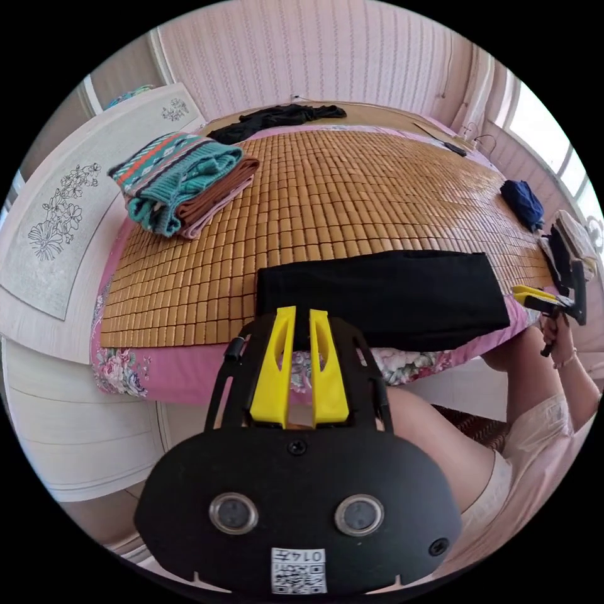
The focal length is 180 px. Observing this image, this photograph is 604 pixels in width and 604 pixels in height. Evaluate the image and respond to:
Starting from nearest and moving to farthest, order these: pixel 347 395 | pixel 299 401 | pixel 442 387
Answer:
pixel 347 395 → pixel 299 401 → pixel 442 387

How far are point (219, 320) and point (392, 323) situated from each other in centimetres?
32.4

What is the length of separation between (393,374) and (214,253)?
45.8cm

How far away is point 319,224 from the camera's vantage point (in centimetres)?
37.7

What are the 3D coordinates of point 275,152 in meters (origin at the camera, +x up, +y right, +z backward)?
(0.613, -0.112, -0.534)

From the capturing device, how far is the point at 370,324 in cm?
29.2

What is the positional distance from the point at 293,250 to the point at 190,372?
329mm

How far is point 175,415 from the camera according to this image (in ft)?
2.560

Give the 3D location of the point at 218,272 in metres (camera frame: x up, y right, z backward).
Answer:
(0.077, -0.186, -0.357)

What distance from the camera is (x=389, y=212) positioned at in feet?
1.271

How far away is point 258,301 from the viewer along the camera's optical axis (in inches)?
12.55

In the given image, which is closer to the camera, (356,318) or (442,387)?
(356,318)

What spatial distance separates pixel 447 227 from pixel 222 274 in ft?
1.991

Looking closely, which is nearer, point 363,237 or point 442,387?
point 363,237

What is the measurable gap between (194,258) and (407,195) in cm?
62.6

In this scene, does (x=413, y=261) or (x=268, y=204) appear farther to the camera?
(x=268, y=204)

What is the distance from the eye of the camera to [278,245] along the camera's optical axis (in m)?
0.363

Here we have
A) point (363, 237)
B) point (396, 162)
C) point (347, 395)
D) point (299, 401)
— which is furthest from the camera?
point (396, 162)

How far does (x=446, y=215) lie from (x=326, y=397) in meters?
0.621

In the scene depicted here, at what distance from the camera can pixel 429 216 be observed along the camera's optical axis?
386 millimetres

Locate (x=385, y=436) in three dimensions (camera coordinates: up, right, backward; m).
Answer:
(-0.044, 0.028, -0.047)

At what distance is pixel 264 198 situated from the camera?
429 millimetres

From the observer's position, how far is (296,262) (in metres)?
0.339
